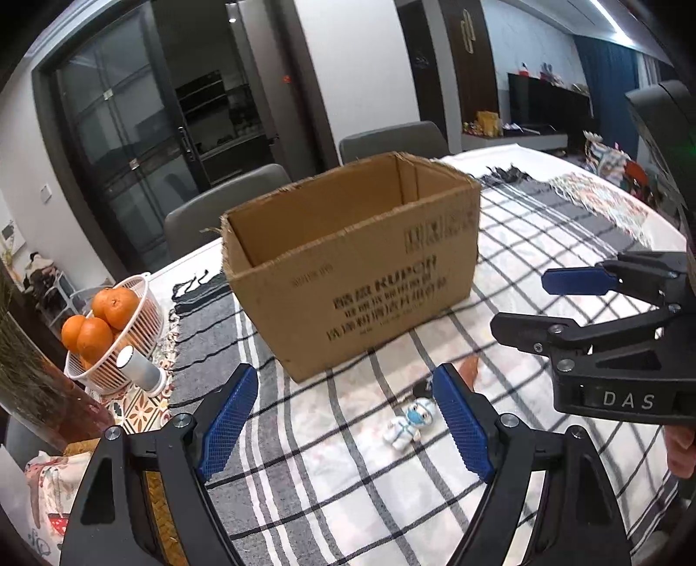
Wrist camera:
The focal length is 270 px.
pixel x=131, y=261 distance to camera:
1.308 m
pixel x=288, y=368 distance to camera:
0.249 m
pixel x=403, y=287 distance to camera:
0.241 m
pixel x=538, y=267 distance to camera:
0.309 m
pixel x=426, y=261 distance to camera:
0.232 m
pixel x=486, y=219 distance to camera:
0.416 m
